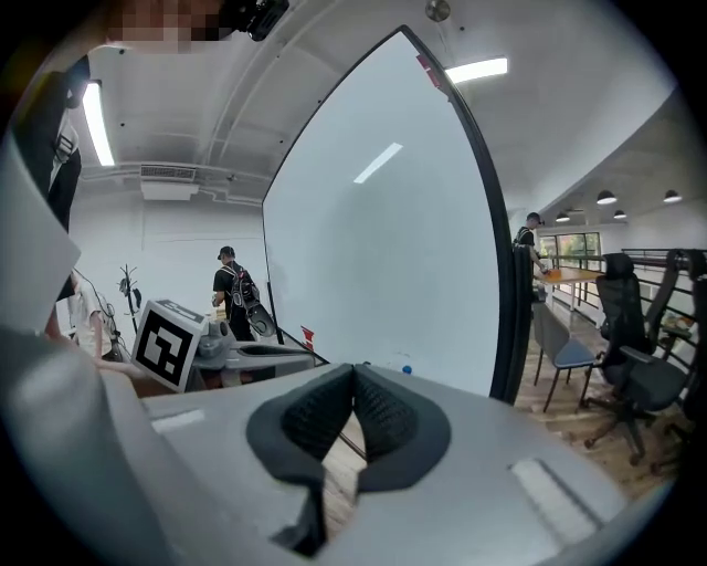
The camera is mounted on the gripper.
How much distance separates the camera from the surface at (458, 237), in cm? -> About 20.7 centimetres from the camera.
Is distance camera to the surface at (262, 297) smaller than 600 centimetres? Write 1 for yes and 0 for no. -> 1
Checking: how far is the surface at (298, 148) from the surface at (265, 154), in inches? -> They're about 123.7 inches apart.
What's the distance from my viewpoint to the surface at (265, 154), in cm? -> Close to 250.6 centimetres.
